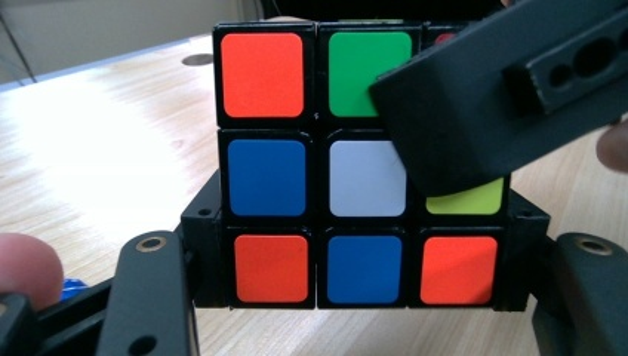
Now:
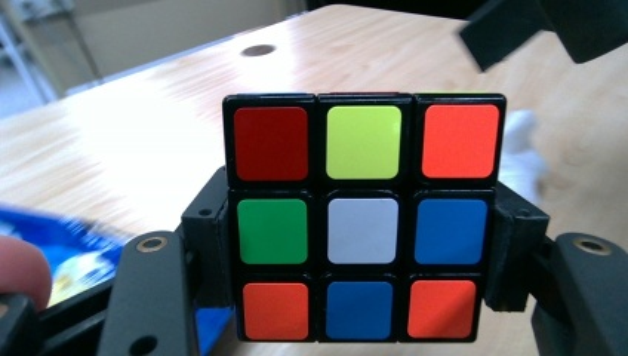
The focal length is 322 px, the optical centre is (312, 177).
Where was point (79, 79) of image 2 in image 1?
[8, 76]
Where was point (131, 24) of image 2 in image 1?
[71, 21]
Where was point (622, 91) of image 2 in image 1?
hidden
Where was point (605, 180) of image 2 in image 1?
hidden
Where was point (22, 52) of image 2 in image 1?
out of view
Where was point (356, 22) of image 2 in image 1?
hidden
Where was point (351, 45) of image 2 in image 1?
hidden
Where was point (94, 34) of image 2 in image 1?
[26, 29]
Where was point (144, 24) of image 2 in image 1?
[87, 22]
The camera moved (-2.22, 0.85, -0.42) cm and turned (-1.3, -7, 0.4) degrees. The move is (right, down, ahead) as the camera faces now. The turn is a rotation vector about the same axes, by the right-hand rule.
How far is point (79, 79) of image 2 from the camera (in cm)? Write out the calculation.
Same point in image 1: (8, 76)
Lens distortion: small
Without the rotation = (8, 76) rotated by (1.3, 7, -0.4) degrees = (73, 80)
Shift in x = 73 - 79 = -6 px, too small to triangulate
Depth by eye: about 131.2 cm
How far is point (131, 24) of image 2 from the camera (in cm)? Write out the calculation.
Same point in image 1: (71, 21)
Lens distortion: small
Without the rotation = (71, 21) rotated by (1.3, 7, -0.4) degrees = (124, 26)
Shift in x = 124 - 131 = -7 px, too small to triangulate
Depth by eye: about 135.9 cm
